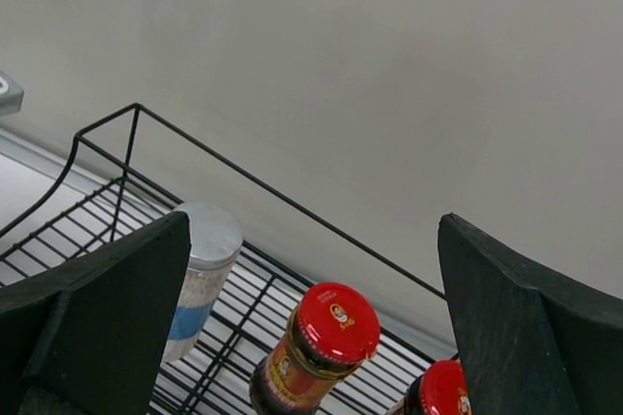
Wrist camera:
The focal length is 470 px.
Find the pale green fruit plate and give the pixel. Not in this picture
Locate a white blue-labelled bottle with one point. (202, 274)
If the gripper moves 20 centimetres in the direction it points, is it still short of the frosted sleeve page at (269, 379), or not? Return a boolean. Not in this picture
